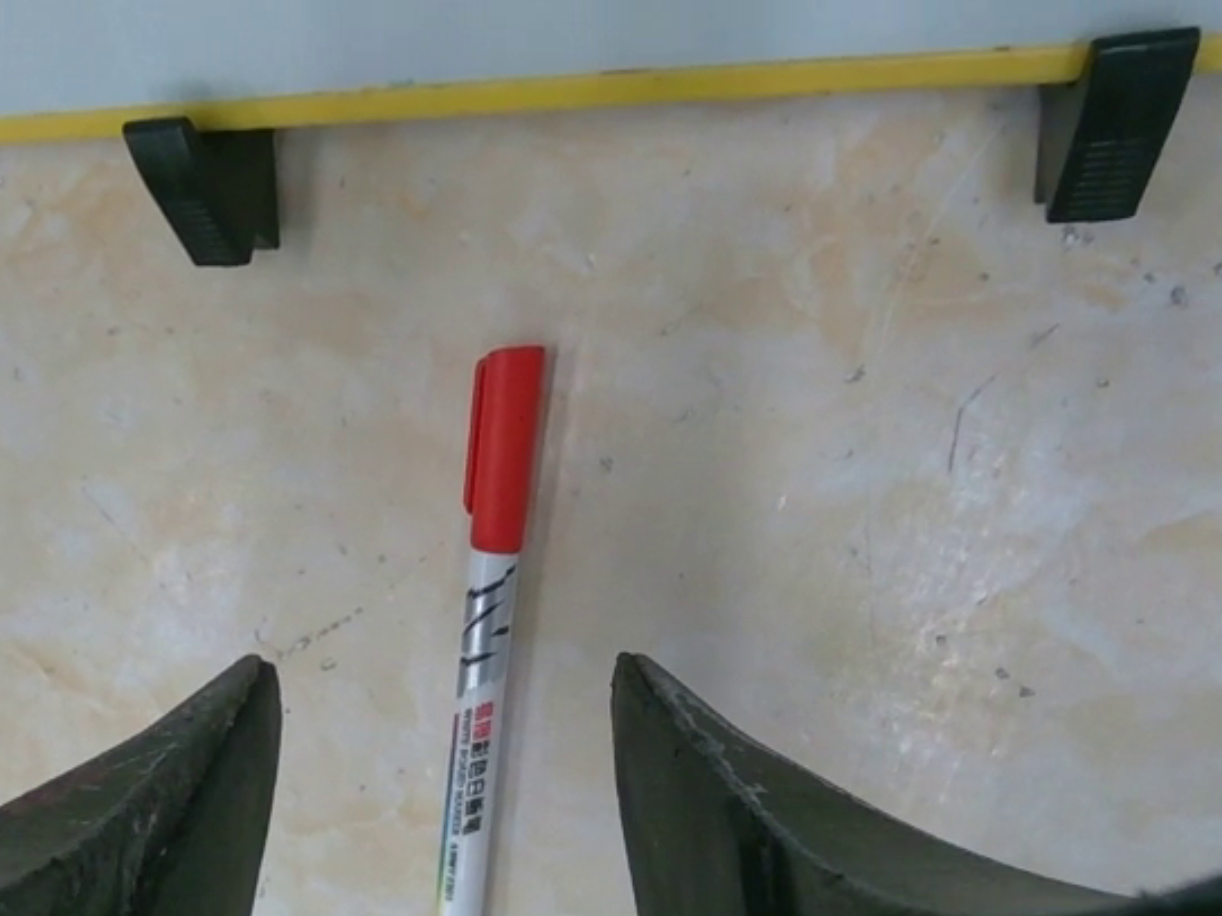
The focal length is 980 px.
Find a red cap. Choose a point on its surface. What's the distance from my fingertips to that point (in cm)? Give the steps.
Where the fingertips would meet: pixel (447, 674), depth ~ 14.9 cm
Red cap: pixel (509, 376), depth ~ 19.4 cm
Ahead = object depth - fingertip depth = 19.4 - 14.9 = 4.5 cm
Right of the fingertips ~ 1.1 cm
Down from the fingertips ~ -5.3 cm
Total distance = sqrt(ahead**2 + right**2 + down**2) = sqrt(4.5**2 + 1.1**2 + (-5.3)**2) = 7.0 cm
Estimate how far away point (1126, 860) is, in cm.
18.6
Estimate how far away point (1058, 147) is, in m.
0.15
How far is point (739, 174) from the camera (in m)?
0.18
